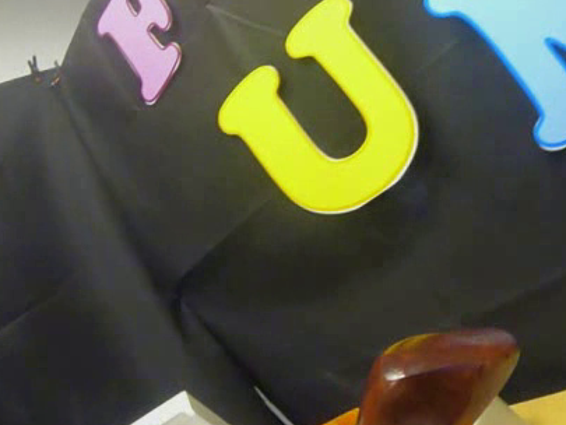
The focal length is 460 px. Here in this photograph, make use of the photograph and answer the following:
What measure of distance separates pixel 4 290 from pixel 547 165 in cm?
120.8

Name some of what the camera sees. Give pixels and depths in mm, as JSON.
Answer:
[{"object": "spoon handle", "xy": [418, 413], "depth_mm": 70}]

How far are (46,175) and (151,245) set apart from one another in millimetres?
339

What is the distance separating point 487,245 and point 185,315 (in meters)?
0.577

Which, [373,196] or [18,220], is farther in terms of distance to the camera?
[18,220]

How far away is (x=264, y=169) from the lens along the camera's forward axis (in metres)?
0.716

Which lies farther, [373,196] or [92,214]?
[92,214]

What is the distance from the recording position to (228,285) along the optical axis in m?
0.814

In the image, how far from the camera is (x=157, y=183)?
2.710 feet

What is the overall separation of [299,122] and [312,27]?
164 millimetres

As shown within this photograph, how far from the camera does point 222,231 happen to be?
0.783 m

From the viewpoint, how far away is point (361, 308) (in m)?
0.708

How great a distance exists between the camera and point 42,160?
3.021 feet

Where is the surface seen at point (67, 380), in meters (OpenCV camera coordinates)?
(-0.550, 0.446, 0.938)

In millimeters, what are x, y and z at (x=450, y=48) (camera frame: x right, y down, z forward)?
(198, -235, 495)

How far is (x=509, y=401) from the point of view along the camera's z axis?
0.610 meters

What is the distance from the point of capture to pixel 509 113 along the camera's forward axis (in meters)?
0.477
